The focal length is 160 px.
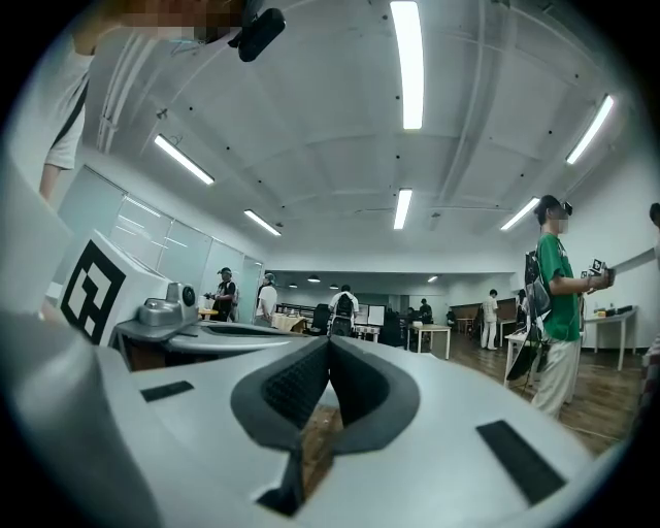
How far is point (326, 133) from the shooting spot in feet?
6.93

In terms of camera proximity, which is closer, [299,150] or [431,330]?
[299,150]

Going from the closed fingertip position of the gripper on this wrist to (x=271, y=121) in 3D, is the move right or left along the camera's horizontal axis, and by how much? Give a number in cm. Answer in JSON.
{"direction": "left", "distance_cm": 90.6}

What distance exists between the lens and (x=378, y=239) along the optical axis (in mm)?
4384

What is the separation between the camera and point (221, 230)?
3.62 meters

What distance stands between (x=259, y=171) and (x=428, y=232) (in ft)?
15.21

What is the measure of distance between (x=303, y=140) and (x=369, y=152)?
1.16 meters

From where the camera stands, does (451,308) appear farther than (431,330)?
Yes

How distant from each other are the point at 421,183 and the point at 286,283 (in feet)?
18.88

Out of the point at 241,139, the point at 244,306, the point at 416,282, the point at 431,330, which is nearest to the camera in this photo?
the point at 241,139

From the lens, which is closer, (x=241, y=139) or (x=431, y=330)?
(x=241, y=139)

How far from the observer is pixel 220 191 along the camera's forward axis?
3.39 m

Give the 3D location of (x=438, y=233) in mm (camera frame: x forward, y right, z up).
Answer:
(3898, 3140, 802)

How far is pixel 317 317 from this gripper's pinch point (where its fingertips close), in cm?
413.0

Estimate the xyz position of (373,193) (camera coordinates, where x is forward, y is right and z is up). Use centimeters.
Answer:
(336.0, 103.1, 157.6)

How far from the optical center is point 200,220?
120.98 inches

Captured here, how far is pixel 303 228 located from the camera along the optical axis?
5.21m

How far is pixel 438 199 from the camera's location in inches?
113.19

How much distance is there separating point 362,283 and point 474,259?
411.9 cm

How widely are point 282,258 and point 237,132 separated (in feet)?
12.52

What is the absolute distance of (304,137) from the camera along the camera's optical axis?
2.21 m

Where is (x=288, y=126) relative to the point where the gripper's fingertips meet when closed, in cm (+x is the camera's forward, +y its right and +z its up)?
(189.7, -65.1, 223.2)

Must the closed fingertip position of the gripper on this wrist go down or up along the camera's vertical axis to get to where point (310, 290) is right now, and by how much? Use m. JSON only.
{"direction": "down", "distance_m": 1.054}

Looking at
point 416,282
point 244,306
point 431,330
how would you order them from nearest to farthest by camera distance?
point 431,330, point 244,306, point 416,282

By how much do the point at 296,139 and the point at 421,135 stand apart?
2.04 metres

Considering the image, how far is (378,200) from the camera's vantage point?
11.686 ft

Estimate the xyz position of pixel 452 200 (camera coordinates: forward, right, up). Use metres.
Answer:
(2.704, 2.632, 1.306)
